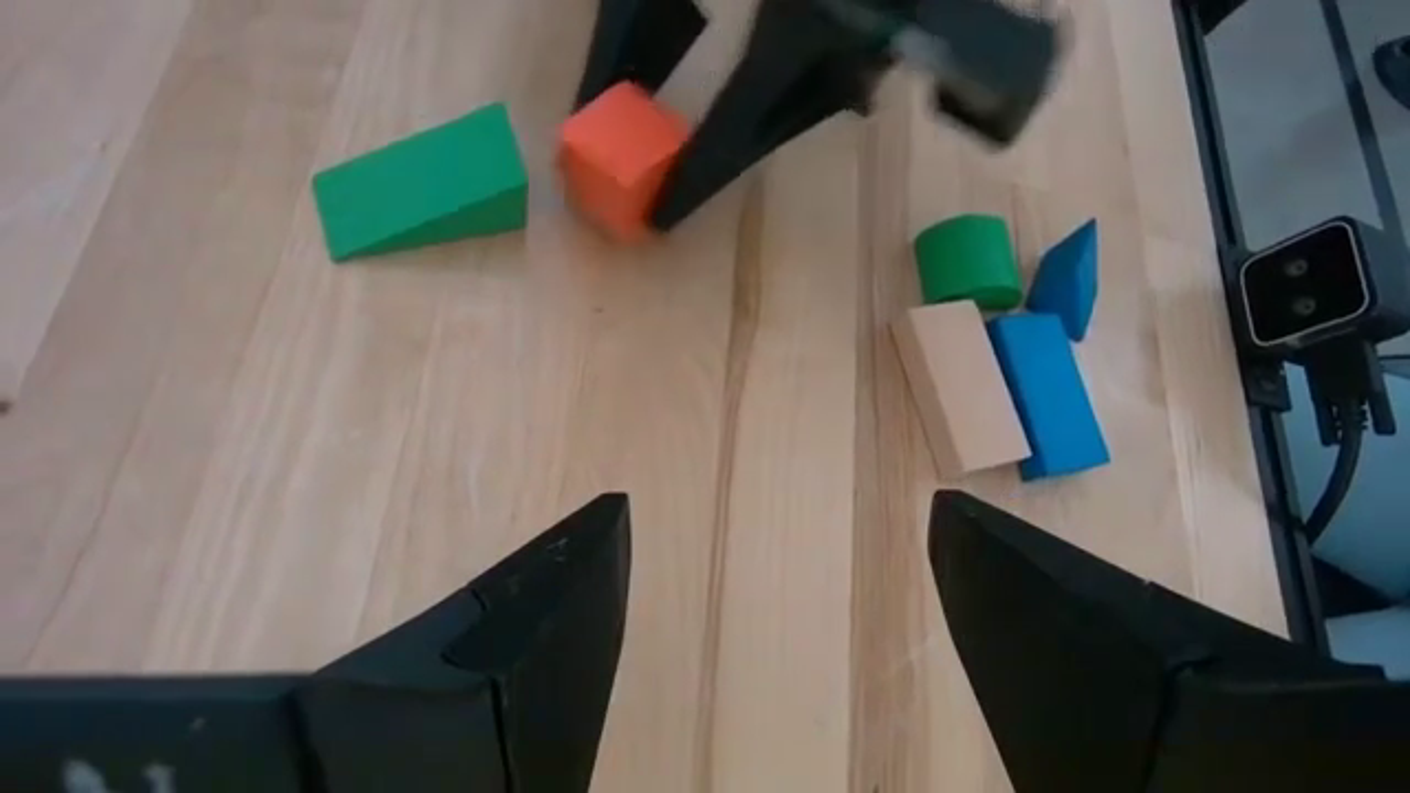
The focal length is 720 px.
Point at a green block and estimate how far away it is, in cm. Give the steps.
Position in the image: (432, 190)
Endpoints: (319, 215), (520, 163)
Size in the image = √((520 - 319)² + (215 - 163)²) = 208 px
Physical size ≈ 6.3 cm
Depth = focal length · physical size / size in the image = 720 · 6.3 / 208 = 21.8 cm
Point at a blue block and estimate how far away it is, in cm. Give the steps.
Position in the image: (1045, 386)
Endpoints: (1031, 314), (1066, 473)
Size in the image = √((1066 - 1031)² + (473 - 314)²) = 163 px
Physical size ≈ 6.0 cm
Depth = focal length · physical size / size in the image = 720 · 6.0 / 163 = 26.5 cm
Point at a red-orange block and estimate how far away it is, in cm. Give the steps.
Position in the image: (624, 135)
Endpoints: (589, 216), (643, 88)
Size in the image = √((643 - 589)² + (216 - 88)²) = 139 px
Physical size ≈ 4.1 cm
Depth = focal length · physical size / size in the image = 720 · 4.1 / 139 = 21.2 cm
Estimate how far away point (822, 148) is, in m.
0.281
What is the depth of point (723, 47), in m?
0.284
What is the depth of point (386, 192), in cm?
21.5
